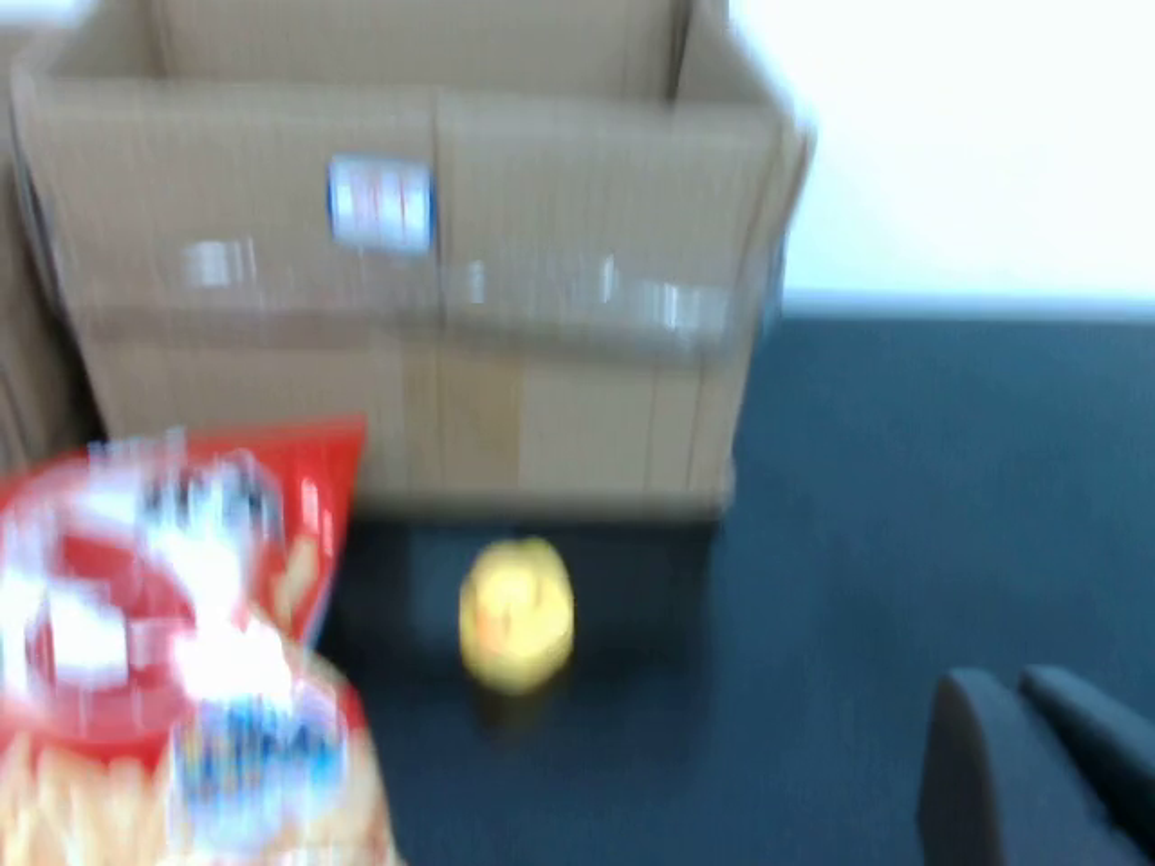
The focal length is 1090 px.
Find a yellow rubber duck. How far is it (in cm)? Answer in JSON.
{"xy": [517, 614], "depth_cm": 42.8}
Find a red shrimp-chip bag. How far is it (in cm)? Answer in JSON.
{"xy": [172, 670], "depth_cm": 34.7}
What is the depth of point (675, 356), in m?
0.469
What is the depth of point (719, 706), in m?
0.438
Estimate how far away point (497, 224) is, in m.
0.423
